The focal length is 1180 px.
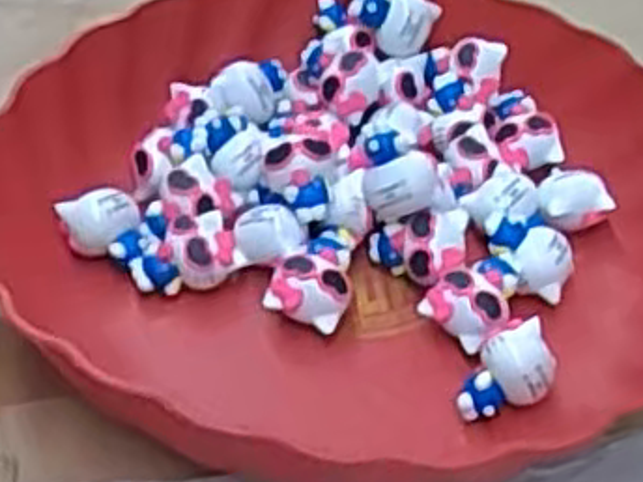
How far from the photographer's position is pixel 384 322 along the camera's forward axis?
0.403 metres

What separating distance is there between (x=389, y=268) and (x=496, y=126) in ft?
0.275

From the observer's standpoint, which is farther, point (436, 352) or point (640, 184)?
point (640, 184)

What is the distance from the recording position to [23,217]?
0.401 meters

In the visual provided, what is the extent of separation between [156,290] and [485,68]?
161mm

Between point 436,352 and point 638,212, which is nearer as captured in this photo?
point 436,352

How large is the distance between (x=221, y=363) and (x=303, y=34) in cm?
15.3

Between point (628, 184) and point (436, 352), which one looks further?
point (628, 184)

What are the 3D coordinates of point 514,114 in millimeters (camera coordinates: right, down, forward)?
(76, -49, 460)

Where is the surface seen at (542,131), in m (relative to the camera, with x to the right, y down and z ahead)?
(0.085, -0.042, 0.452)

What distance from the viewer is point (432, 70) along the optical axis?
1.557 feet

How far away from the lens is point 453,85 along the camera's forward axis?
459 millimetres

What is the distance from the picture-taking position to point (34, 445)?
35.9 centimetres

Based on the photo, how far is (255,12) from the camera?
0.469 meters

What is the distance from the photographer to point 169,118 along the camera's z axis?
0.446 metres

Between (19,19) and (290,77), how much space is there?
0.121 m

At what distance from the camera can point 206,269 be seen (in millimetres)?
397

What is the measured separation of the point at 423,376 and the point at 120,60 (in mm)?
166

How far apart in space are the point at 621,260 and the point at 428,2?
13.1 cm

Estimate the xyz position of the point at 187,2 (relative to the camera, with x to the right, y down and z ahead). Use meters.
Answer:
(-0.052, -0.092, 0.462)

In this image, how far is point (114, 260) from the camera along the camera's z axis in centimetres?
40.6
